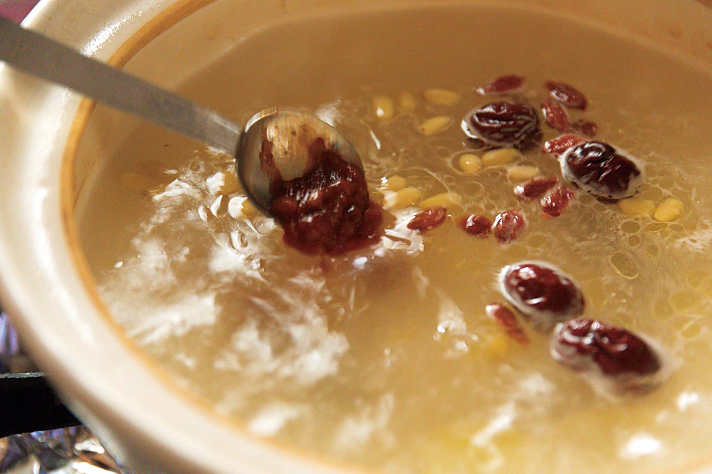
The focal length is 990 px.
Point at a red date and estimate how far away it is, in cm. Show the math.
Pixel: (603, 348)
Opposite edges: (554, 338), (660, 360)
Size in the image = √((660 − 554)² + (360 − 338)²) = 108 px
Physical size ≈ 2.5 cm
Distance from the camera = focal length × physical size / size in the image = 990 × 2.5 / 108 = 22.9 cm
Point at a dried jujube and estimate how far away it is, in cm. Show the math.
Pixel: (602, 170)
Opposite edges: (559, 157), (641, 183)
Size in the image = √((641 − 559)² + (183 − 157)²) = 86 px
Physical size ≈ 2.3 cm
Distance from the camera = focal length × physical size / size in the image = 990 × 2.3 / 86 = 26.5 cm
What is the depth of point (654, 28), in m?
0.297
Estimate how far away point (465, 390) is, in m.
0.226
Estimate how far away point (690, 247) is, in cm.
25.5
